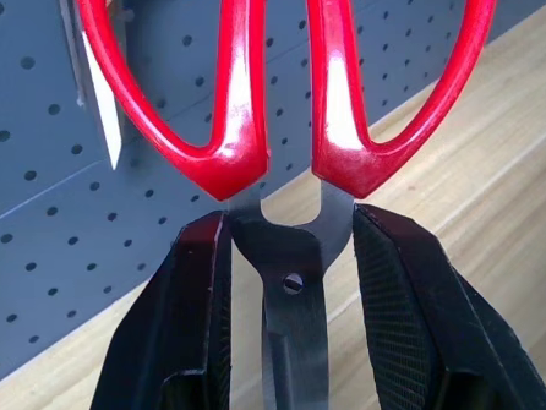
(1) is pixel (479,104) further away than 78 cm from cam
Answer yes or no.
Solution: no
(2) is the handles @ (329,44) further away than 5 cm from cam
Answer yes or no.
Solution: yes
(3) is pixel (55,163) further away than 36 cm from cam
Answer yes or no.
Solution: no
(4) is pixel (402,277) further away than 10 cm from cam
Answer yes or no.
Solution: no
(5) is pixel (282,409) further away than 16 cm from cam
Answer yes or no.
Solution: no
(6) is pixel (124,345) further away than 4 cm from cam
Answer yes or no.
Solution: yes
